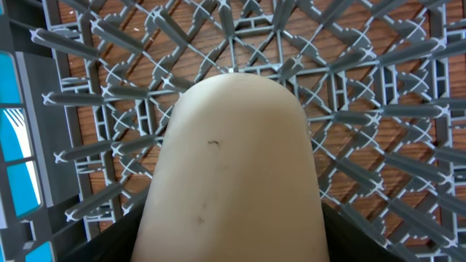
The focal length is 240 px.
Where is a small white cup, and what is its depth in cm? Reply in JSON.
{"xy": [237, 167], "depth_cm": 7.2}
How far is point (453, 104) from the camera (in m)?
0.233
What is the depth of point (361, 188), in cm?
25.5
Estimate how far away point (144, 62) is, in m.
0.269
